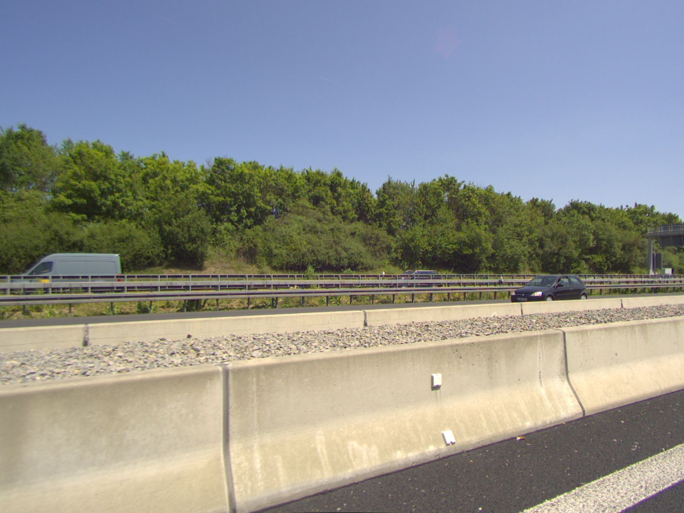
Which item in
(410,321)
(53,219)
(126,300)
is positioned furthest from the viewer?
(53,219)

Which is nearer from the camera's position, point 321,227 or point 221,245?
point 221,245

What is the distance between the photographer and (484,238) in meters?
54.1

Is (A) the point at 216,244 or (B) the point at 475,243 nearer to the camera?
(A) the point at 216,244

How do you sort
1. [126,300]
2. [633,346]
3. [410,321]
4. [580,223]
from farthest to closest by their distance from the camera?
1. [580,223]
2. [126,300]
3. [410,321]
4. [633,346]

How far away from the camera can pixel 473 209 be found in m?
59.0

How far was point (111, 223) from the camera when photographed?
35063 millimetres

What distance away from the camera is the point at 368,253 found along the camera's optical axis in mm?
48277

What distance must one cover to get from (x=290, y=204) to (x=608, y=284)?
31544 millimetres

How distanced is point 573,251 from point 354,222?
37.9 meters

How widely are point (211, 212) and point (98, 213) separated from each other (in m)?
9.86

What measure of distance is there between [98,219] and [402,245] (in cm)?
3153

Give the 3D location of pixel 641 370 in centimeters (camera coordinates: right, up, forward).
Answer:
(358, -131, 499)

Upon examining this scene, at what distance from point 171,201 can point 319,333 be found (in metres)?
36.1

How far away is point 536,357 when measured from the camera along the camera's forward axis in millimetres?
4173

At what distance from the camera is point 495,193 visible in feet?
205

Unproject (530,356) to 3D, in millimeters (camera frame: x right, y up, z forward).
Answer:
(1819, -925, 4041)

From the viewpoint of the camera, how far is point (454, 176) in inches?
2287

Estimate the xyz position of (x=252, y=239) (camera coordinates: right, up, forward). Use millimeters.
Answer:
(-8735, 1623, 41134)

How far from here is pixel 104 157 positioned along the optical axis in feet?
121

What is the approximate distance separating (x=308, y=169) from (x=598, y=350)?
5019cm

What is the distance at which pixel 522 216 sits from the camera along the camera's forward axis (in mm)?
63207

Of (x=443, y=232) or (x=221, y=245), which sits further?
(x=443, y=232)
